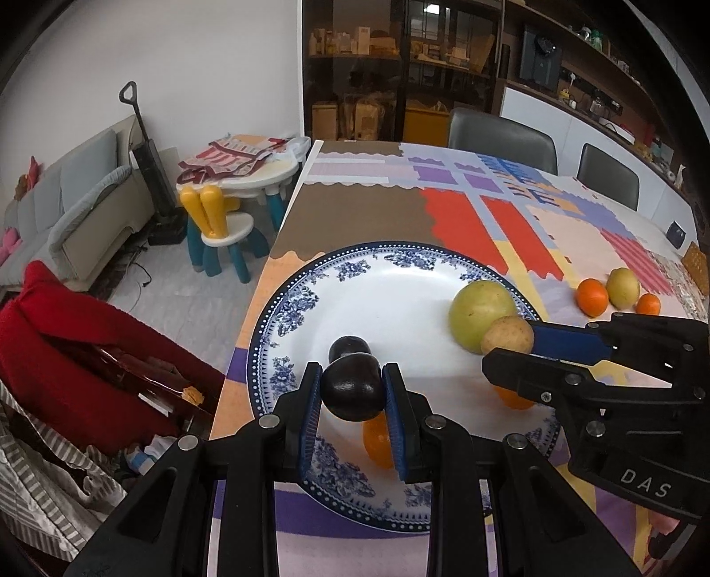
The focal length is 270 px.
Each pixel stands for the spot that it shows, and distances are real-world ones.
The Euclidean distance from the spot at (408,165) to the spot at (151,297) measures 140.5 cm.
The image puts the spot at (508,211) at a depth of 33.4 cm.
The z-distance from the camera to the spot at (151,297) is 117.7 cm.
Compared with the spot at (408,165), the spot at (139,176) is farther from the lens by 81.4 cm.
